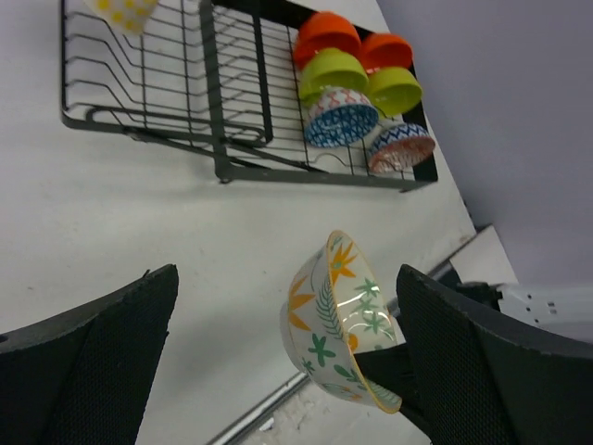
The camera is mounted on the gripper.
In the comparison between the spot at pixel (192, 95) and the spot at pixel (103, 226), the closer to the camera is the spot at pixel (103, 226).
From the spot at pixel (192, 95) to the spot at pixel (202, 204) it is 0.161 m.
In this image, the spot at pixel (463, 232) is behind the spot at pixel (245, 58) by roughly 0.223 m.
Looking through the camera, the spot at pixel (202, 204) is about 0.488 m away.
